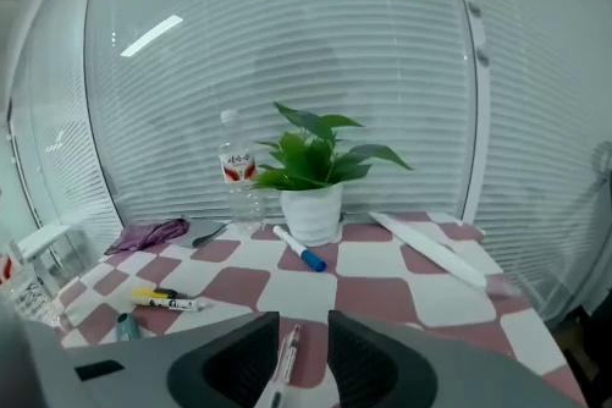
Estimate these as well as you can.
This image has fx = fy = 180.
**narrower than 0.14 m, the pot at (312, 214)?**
Yep.

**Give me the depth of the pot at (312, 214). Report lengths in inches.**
10.2 in.

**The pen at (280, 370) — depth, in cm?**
12.5 cm.

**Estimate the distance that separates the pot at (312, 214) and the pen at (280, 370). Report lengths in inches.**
7.4 in.

